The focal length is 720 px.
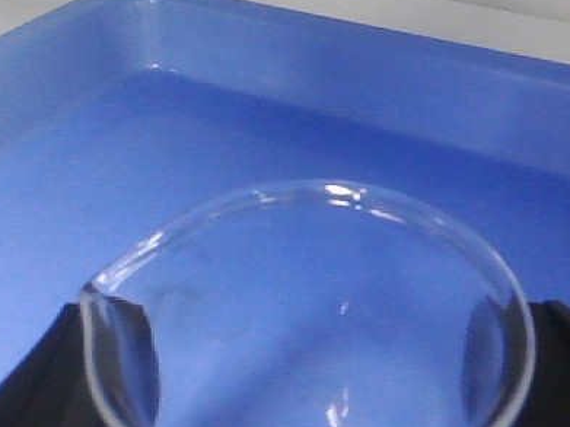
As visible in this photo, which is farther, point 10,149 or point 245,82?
point 245,82

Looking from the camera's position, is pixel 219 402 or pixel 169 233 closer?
pixel 219 402

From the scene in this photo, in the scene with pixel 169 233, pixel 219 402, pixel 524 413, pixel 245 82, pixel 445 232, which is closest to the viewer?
pixel 524 413

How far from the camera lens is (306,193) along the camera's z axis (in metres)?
0.14

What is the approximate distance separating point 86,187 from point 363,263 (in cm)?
13.8

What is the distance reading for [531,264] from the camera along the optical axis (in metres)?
0.21

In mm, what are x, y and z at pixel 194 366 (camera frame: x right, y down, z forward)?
(-20, 34, 161)

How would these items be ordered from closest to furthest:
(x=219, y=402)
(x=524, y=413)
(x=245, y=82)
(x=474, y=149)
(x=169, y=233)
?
(x=524, y=413) → (x=219, y=402) → (x=169, y=233) → (x=474, y=149) → (x=245, y=82)

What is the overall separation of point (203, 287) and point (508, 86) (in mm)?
155

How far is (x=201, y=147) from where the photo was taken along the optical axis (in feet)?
0.85

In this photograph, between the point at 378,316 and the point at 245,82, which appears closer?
the point at 378,316

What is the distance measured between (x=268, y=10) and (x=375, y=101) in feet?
0.19

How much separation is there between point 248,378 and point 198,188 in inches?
3.37

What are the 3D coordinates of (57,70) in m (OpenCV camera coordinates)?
(-0.087, -0.055, 0.277)

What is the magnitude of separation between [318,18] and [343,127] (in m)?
0.04

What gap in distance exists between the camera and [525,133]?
0.809 feet

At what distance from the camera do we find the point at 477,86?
0.817 ft

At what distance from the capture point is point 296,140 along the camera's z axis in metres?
0.26

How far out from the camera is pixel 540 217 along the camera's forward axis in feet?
0.74

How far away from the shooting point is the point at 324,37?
0.27m

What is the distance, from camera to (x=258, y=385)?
0.568 ft

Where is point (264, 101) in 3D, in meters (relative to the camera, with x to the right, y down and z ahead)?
(-0.008, -0.045, 0.283)

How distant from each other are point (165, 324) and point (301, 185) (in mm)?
119
